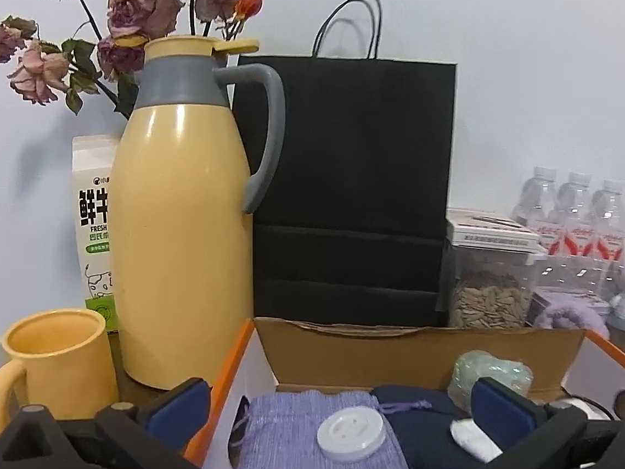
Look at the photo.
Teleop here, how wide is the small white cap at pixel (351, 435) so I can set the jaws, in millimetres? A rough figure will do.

About 39 mm

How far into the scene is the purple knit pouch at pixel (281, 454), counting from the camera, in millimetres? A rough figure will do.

About 219 mm

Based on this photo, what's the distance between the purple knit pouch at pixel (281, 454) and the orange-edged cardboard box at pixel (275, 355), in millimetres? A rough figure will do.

About 134 mm

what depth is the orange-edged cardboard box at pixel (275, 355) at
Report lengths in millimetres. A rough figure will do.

About 346 mm

